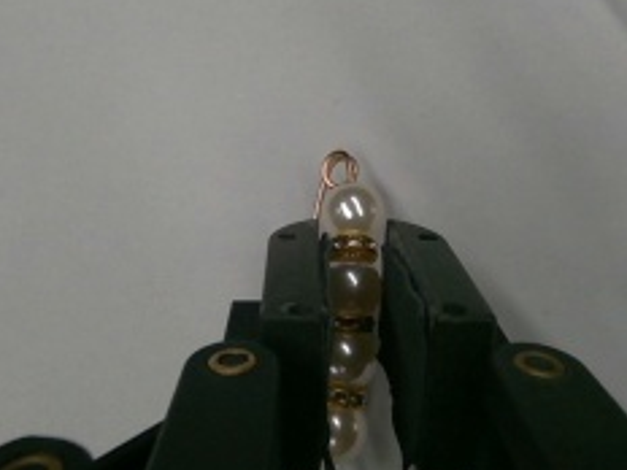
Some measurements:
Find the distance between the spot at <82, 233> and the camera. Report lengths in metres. The spot at <82, 233> sits about 0.129 metres away.
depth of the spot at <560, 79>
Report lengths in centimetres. Roughly 12.8 centimetres from the viewpoint.
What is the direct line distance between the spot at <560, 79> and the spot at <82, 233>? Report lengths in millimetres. 110 millimetres or so.
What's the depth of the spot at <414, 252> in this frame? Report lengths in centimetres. About 8.9 centimetres.
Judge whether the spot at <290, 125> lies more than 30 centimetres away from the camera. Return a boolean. false
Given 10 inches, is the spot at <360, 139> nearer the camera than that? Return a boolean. true
